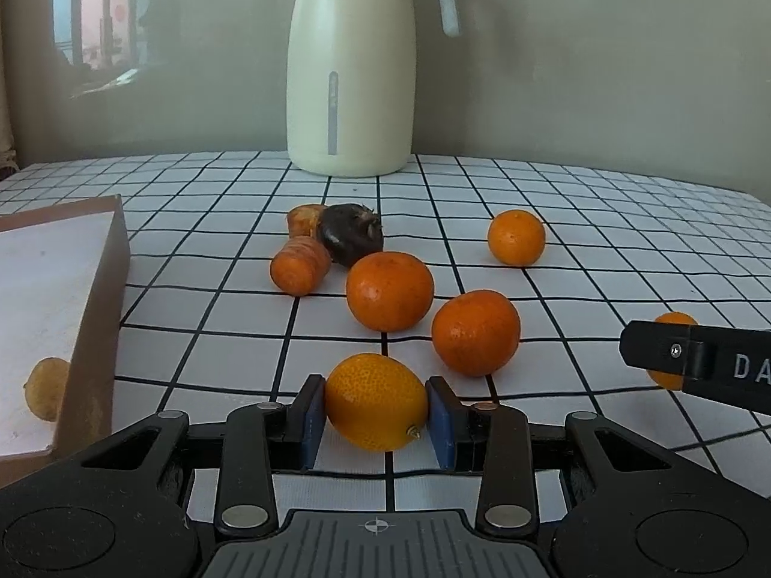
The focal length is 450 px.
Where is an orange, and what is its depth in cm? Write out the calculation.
Location: (375, 402)
Edges: (355, 445), (395, 360)
Size in the image = √((395 - 355)² + (445 - 360)²) = 94 px
True size ≈ 2.9 cm
Distance = focal length · true size / size in the image = 450 · 2.9 / 94 = 13.9 cm
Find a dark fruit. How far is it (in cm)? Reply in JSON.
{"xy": [348, 228], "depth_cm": 26.3}
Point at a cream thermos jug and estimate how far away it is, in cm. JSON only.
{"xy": [352, 52], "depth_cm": 37.0}
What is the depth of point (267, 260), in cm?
28.2
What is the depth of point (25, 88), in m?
0.48
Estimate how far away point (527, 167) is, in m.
0.50
